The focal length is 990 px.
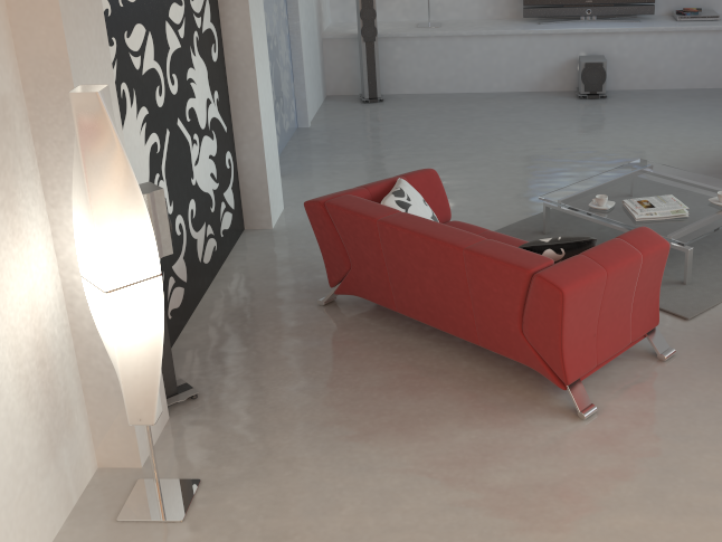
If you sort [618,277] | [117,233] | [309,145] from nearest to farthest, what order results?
[117,233] < [618,277] < [309,145]

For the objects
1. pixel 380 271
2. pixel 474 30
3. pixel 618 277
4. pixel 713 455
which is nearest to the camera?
pixel 713 455

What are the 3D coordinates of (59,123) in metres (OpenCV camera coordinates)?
(-1.15, -0.57, 3.90)

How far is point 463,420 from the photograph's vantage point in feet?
15.4

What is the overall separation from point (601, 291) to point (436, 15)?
6605 mm

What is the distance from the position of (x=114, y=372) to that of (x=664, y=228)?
10.9 ft

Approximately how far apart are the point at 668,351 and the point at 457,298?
1159 millimetres

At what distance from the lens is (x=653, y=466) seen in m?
4.24

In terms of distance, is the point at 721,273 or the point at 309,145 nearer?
the point at 721,273

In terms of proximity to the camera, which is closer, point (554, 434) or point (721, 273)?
point (554, 434)

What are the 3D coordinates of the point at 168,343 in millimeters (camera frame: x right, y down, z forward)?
(-926, 349, 4905)

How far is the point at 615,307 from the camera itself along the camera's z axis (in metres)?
4.73

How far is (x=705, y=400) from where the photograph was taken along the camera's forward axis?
468 cm

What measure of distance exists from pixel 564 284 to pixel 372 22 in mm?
5972

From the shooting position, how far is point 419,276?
5061 mm

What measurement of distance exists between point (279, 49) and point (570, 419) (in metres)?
5.08

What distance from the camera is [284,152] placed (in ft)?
28.5

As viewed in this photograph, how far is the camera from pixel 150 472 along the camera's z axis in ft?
14.8

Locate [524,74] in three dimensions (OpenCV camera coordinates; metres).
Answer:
(1.68, -2.03, 10.05)

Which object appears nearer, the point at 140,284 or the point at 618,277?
the point at 140,284

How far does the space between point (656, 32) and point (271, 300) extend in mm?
5698

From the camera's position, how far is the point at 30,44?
3.78 metres

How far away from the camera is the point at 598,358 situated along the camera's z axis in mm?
4754
